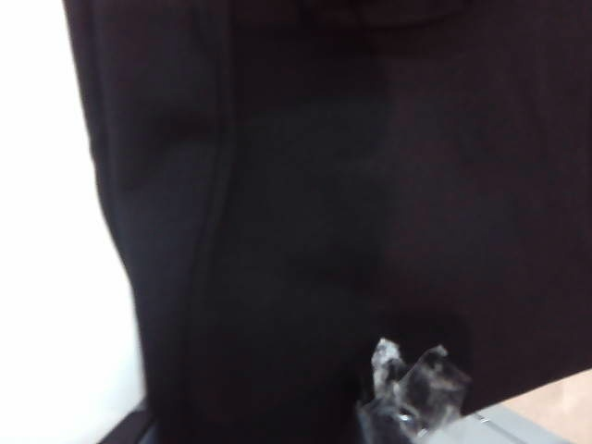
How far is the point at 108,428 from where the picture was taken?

The distance from the camera to the point at 108,428 is 101 mm.

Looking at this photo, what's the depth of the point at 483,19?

The point at 483,19 sits 118 mm from the camera.

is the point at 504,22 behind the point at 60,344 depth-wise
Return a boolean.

True

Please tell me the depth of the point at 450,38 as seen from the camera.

The point at 450,38 appears at a camera distance of 116 mm.

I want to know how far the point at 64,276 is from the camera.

The z-distance from the camera to the point at 64,276 is 93 mm.

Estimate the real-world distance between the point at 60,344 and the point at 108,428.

From the point at 60,344 to the point at 108,428 it is 24 mm.

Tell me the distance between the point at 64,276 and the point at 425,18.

A straight line from the point at 64,276 to the point at 425,18 would be 109 mm long.

